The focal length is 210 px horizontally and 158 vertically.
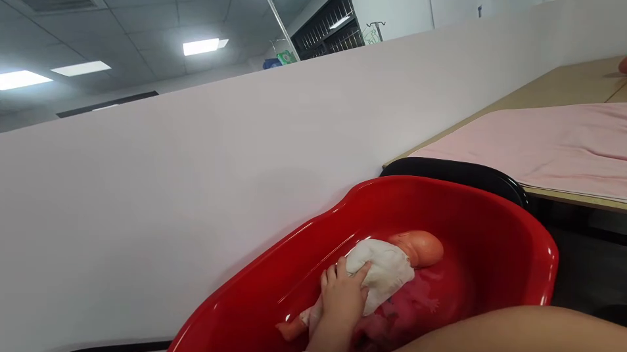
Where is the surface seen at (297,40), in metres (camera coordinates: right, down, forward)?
(-0.240, -2.789, 3.185)

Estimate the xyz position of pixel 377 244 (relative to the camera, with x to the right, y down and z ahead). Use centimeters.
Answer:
(15.7, 22.1, 50.9)

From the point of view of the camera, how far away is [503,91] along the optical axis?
3.143 ft

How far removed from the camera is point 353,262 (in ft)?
1.583

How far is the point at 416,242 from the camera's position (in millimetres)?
516

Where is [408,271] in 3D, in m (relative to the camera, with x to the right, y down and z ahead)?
(0.227, 0.304, 0.496)

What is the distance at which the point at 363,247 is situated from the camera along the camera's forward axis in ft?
1.662

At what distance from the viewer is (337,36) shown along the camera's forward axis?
8.560 ft

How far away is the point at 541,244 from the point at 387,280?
12.06 inches

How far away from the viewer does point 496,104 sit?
97.4 centimetres

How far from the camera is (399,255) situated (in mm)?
497

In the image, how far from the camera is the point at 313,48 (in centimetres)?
313.2

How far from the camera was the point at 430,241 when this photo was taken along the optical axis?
525mm

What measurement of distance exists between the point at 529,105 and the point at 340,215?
4.323 ft
